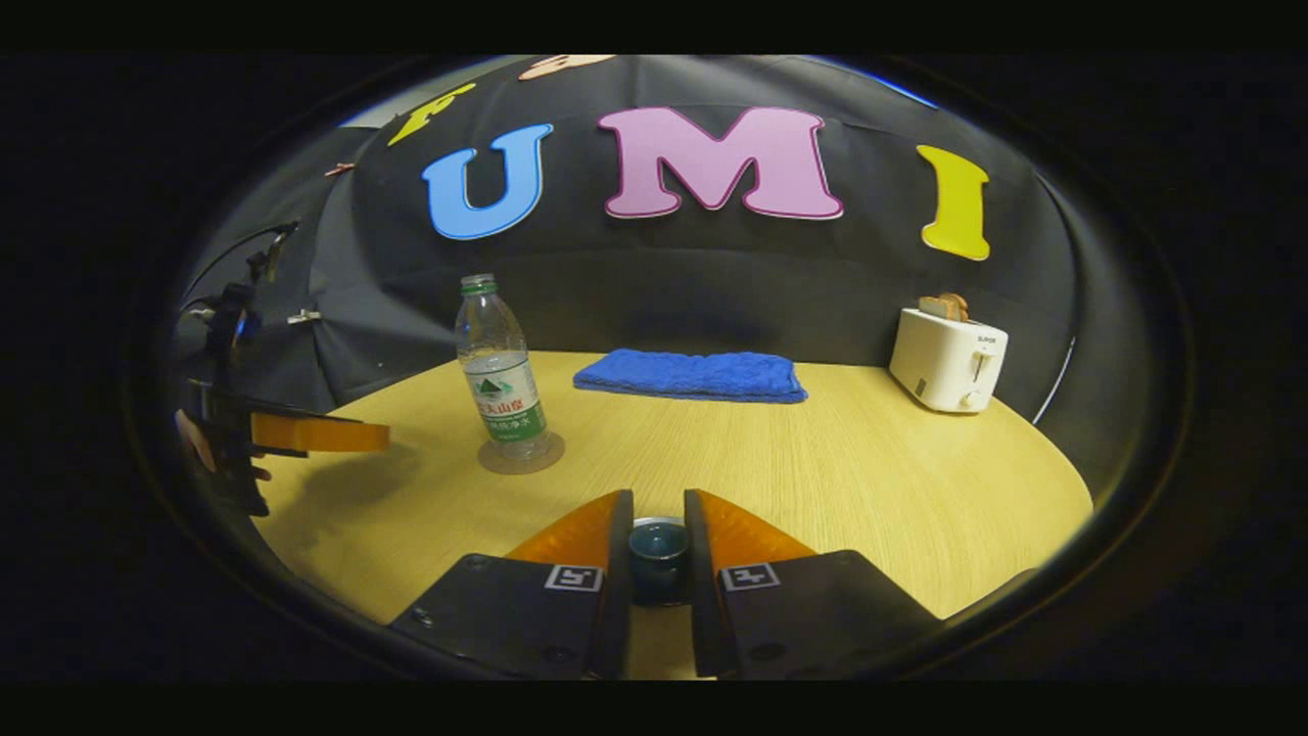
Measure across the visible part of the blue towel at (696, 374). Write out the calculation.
Real size: about 36.4 cm
Edge pixels: (580, 371), (796, 378)
Size in the image = sqrt((796 - 580)^2 + (378 - 371)^2) = 216 px
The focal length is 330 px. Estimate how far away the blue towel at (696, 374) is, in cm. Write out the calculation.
Depth = focal length * real size / size in the image = 330 * 36.4 / 216 = 55.6 cm
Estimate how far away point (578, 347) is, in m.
0.688
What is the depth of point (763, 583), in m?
0.063
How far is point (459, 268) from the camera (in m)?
0.612
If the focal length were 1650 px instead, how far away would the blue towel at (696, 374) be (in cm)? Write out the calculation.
Depth = focal length * real size / size in the image = 1650 * 36.4 / 216 = 278.1 cm
